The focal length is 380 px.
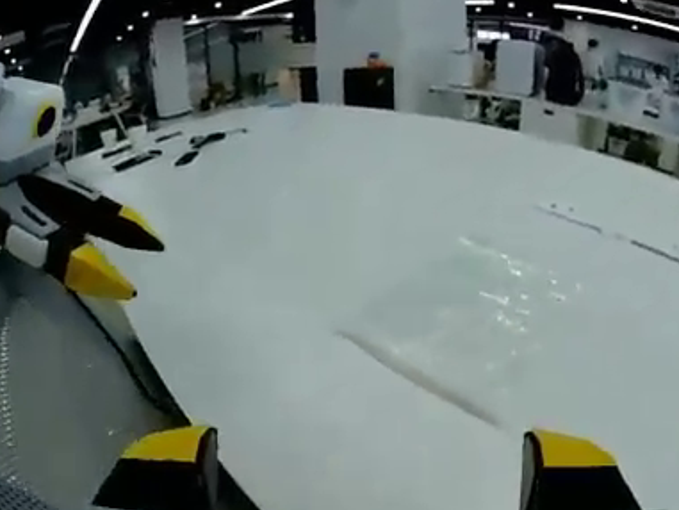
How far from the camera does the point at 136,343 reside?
321mm

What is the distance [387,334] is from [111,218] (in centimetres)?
24.4

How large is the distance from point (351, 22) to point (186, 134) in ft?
7.34

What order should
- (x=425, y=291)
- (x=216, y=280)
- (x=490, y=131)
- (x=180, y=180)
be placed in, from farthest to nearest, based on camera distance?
(x=490, y=131) → (x=180, y=180) → (x=216, y=280) → (x=425, y=291)

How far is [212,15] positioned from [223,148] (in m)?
5.86

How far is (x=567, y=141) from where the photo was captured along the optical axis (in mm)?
1999

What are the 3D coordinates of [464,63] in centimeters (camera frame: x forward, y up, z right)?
(242.5, 142.9, 90.5)

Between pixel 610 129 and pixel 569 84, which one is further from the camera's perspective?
pixel 610 129

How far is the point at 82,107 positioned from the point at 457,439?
224.17 inches

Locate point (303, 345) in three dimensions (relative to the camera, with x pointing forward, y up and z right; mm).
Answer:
(314, -77, -31)

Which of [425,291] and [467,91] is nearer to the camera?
[425,291]

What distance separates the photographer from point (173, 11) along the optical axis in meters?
4.83

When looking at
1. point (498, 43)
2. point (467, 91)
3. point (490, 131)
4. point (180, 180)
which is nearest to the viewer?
point (180, 180)

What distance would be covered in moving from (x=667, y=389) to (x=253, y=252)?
46.8 cm

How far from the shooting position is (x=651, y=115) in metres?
1.70

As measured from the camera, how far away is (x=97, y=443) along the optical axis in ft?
0.60

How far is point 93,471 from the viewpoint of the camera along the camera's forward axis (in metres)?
0.15

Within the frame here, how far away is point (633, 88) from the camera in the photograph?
1.62m

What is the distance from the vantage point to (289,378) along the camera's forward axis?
0.919 ft

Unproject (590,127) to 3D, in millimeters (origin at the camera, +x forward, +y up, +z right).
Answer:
(2171, 931, 1803)

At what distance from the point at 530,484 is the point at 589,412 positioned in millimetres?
207

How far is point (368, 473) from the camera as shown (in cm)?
20.5

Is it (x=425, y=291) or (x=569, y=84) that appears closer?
(x=425, y=291)
